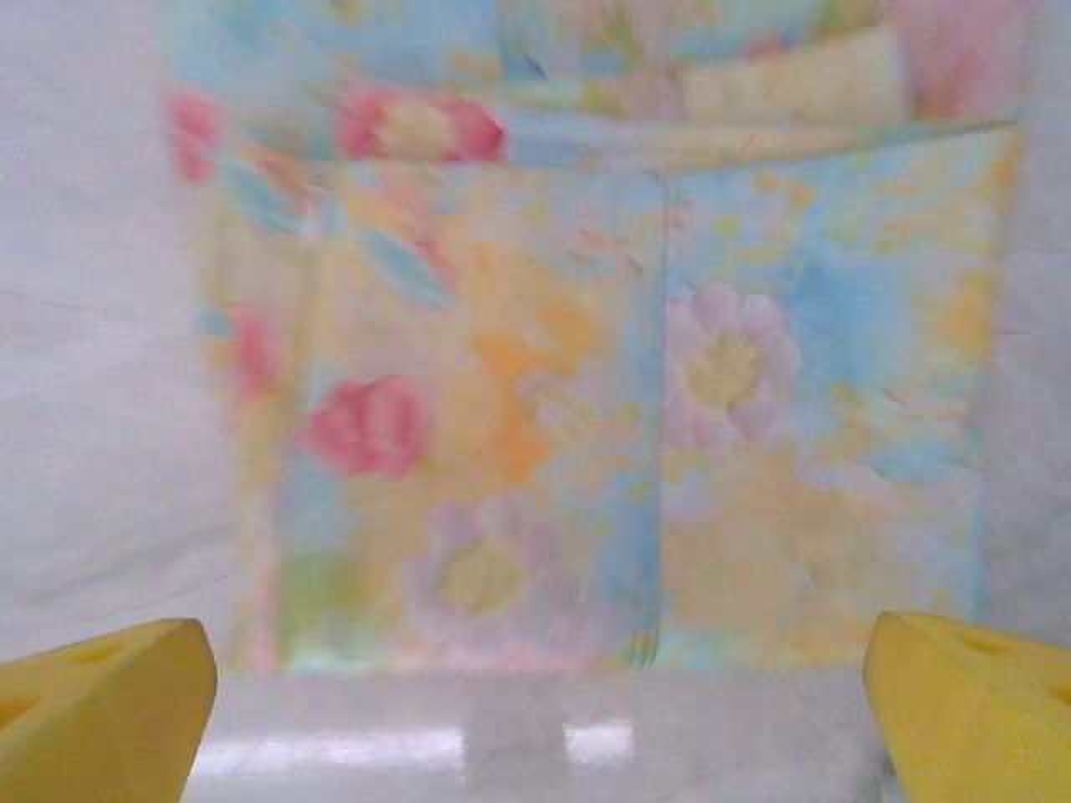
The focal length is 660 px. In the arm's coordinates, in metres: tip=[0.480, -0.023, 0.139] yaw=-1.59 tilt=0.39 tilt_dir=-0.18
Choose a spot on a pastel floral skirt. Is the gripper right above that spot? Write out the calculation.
Pastel floral skirt: pixel (596, 310)
Where the gripper would land: (514, 496)
Error right in the image ≈ 0.027 m
Error up in the image ≈ 0.055 m
Image right, in the arm's axes = (cos(yaw), sin(yaw)) = (cos(-1.59), sin(-1.59)) = (-0.019, -1.000)
Image up, in the arm's axes = (-sin(yaw), cos(yaw)) = (1.000, -0.019)
Move = error right × image right + error up × image up = 0.027 × (-0.019, -1.000) + 0.055 × (1.000, -0.019) = (0.054, -0.028) m
New position = tip + move = (0.480, -0.023) + (0.054, -0.028) = (0.534, -0.051) m
Length of the move = √(0.054² + (-0.028)²) = 0.061 m
Lined up (within 0.02 m)? 0.061 ≥ 0.02, so no
